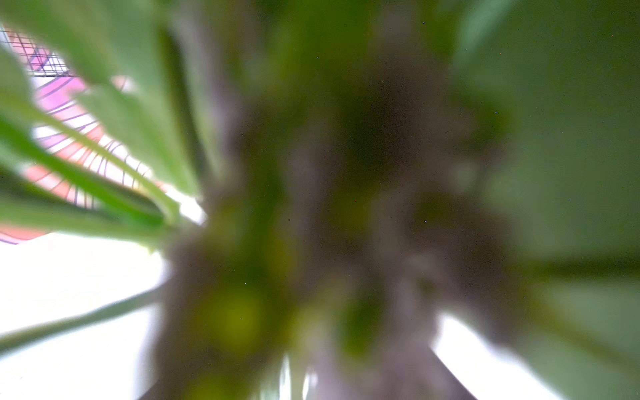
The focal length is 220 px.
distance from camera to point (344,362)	0.087 metres
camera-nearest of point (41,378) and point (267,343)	Point (267,343)
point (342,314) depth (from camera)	0.092 metres
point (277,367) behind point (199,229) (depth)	0.027 metres
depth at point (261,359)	0.081 metres
